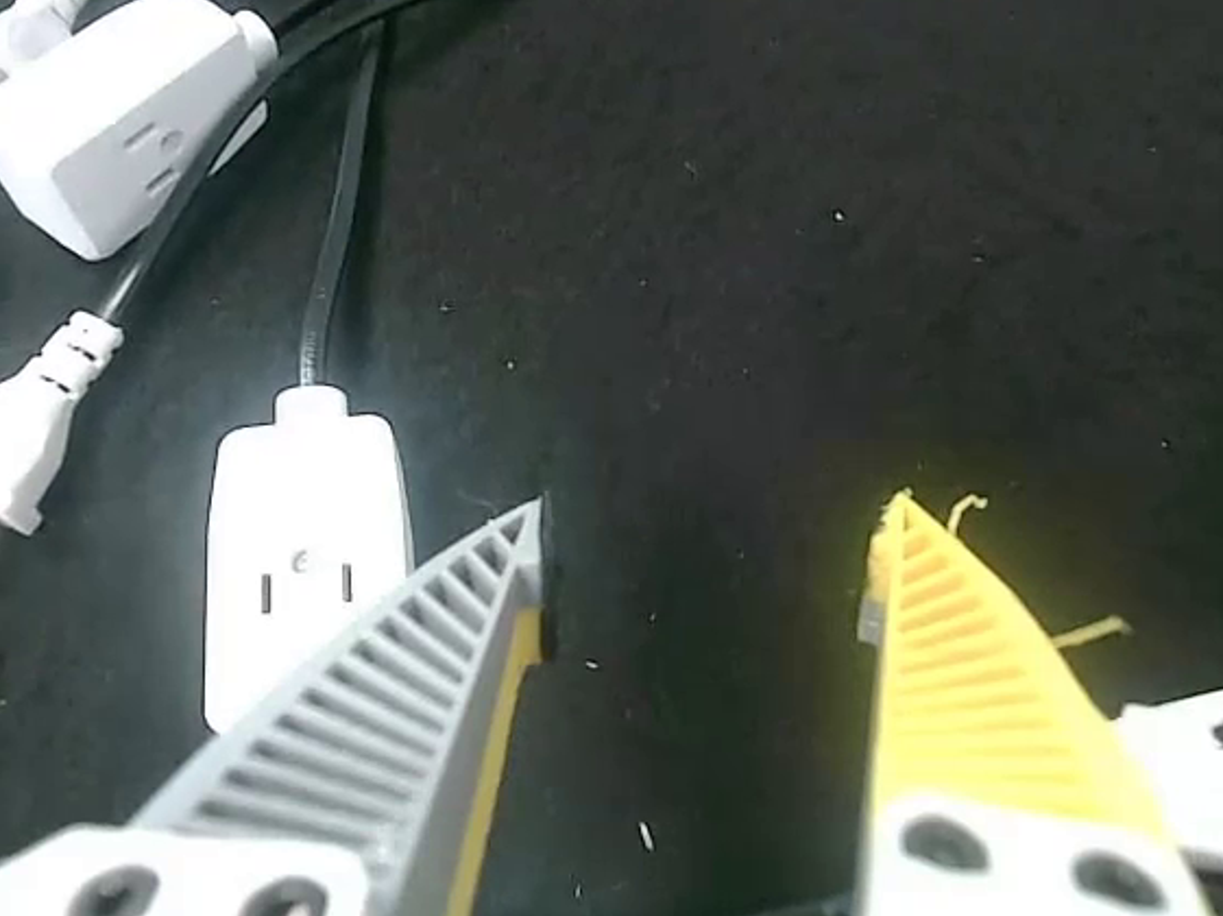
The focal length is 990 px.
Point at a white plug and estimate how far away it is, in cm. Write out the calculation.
Pixel: (308, 511)
Endpoints: (208, 559), (410, 559)
Size in the image = 410 - 208 = 202 px
True size: about 3.2 cm
Depth = focal length * true size / size in the image = 990 * 3.2 / 202 = 15.7 cm
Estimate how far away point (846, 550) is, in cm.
19.1
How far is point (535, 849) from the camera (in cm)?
16.3
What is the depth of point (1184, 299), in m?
0.225
